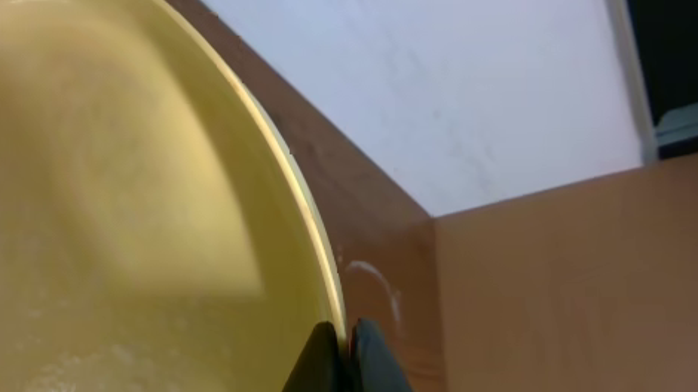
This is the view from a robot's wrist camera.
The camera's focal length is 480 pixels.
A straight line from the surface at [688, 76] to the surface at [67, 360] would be 75.9 centimeters long.
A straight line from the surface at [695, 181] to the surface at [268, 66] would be 63.4 centimeters long.
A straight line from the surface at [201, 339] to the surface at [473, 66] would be 56.1 centimeters long.
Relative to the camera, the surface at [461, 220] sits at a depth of 89.5 centimeters.
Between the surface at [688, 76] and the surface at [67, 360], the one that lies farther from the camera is the surface at [688, 76].
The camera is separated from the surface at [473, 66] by 60.2 centimeters.
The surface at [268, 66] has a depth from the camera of 59.4 centimeters.
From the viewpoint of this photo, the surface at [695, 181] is 71.4 centimeters away.
